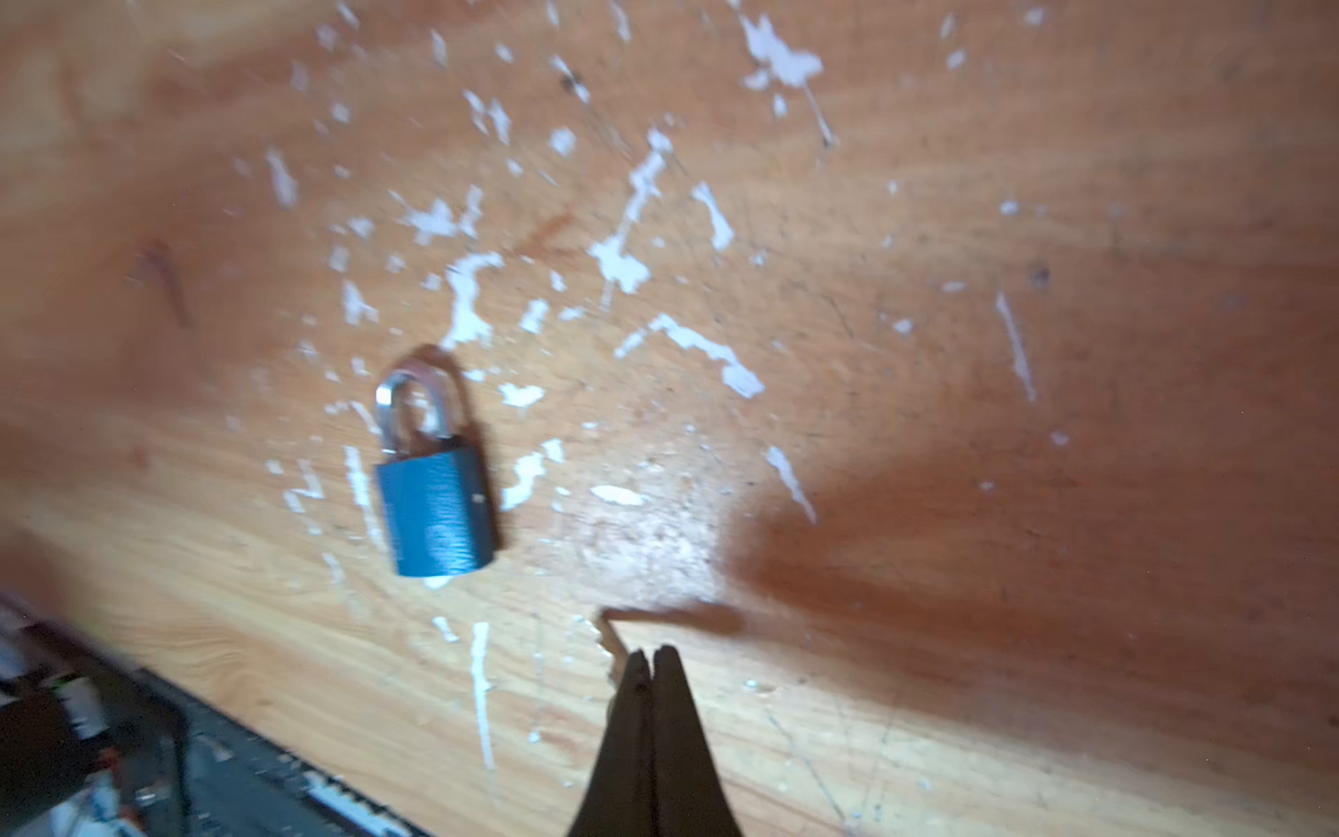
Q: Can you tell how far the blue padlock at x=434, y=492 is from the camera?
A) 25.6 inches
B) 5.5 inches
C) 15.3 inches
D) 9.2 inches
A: B
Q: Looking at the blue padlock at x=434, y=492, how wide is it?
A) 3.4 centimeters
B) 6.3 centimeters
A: A
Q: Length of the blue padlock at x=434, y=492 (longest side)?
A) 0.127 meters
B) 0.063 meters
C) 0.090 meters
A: B
